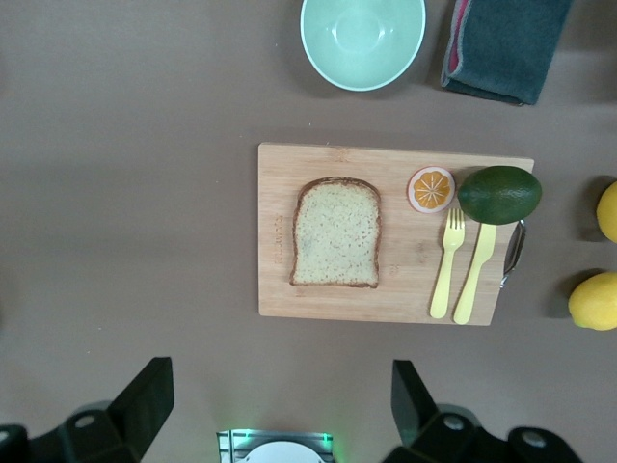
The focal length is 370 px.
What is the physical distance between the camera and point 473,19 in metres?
0.380

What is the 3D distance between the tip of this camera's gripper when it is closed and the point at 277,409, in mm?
499

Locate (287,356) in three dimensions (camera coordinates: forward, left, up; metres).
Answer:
(0.566, 0.035, -0.187)

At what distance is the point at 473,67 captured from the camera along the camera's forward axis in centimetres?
38.2

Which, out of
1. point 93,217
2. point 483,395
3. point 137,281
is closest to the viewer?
point 93,217

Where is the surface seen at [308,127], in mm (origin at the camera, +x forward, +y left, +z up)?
(443, 3, 125)

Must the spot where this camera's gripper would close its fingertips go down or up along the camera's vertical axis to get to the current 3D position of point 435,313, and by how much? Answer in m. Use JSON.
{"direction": "down", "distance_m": 0.051}

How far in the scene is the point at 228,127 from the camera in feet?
1.457

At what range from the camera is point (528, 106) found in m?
0.429

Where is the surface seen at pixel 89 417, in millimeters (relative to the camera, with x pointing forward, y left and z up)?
(108, 65, -54)

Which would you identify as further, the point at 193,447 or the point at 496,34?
the point at 193,447

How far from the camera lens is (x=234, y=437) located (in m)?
0.631

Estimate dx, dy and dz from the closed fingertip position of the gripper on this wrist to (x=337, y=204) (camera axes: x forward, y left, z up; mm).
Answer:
(297, -44, 96)

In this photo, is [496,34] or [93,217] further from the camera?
[93,217]

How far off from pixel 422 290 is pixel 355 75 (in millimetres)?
289

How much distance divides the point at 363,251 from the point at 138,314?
0.341 metres

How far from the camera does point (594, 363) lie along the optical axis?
563mm

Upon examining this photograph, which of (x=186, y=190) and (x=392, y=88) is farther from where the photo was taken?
(x=186, y=190)

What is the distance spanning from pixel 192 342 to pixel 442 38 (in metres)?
0.522

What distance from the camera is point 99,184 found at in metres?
0.473

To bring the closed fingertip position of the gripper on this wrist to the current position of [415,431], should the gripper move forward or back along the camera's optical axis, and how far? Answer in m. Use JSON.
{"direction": "back", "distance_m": 0.049}

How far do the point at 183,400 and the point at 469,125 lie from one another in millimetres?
585

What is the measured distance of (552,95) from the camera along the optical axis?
42.5 centimetres

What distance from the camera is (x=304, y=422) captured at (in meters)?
0.615

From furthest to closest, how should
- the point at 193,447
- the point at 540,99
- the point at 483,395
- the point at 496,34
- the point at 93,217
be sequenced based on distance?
the point at 193,447
the point at 483,395
the point at 93,217
the point at 540,99
the point at 496,34

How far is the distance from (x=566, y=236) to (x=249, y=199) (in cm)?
41.9

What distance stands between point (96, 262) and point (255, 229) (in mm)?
230
